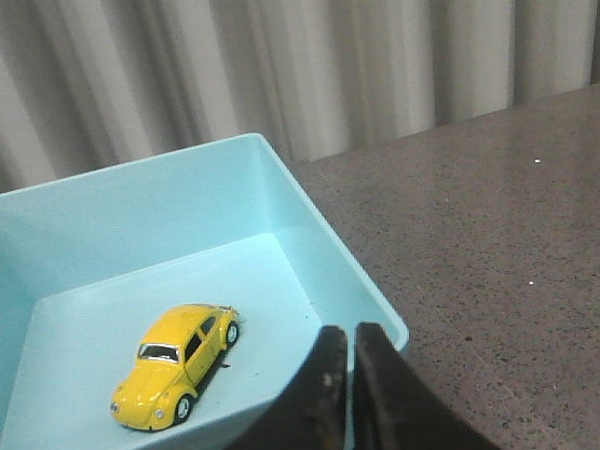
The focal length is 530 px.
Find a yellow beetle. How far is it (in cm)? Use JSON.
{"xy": [180, 345], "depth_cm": 33.7}
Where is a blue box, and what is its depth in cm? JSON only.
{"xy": [212, 223], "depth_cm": 49.4}
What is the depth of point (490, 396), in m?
0.328
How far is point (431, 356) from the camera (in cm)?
36.2
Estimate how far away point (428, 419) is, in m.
0.076
